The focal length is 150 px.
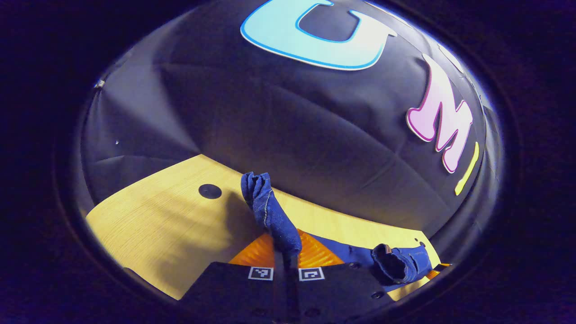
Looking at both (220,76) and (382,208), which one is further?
(382,208)

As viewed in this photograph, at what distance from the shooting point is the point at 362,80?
0.188 metres

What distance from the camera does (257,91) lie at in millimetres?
234

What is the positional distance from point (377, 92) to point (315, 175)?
0.796 feet

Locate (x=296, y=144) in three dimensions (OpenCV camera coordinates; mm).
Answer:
(18, -47, 288)

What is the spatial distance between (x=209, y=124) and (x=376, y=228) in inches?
23.34

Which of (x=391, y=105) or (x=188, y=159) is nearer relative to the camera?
(x=391, y=105)

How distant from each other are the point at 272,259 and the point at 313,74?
0.285 meters

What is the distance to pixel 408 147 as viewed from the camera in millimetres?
234

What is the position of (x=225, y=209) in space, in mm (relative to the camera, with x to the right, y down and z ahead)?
(-122, 100, 251)

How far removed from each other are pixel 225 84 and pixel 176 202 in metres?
0.280

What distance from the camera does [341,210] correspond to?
0.379 metres

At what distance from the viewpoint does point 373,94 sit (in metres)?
0.198

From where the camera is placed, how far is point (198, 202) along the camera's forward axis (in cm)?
23.5

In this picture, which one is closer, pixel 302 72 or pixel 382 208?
pixel 302 72

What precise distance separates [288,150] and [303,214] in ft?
0.578

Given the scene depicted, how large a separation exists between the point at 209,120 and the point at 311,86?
24.1 cm

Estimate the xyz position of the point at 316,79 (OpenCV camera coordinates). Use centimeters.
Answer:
(5.0, -16.6, 20.5)

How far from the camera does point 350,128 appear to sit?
0.245m

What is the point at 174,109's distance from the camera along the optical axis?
0.865 ft

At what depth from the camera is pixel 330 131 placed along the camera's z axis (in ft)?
0.843
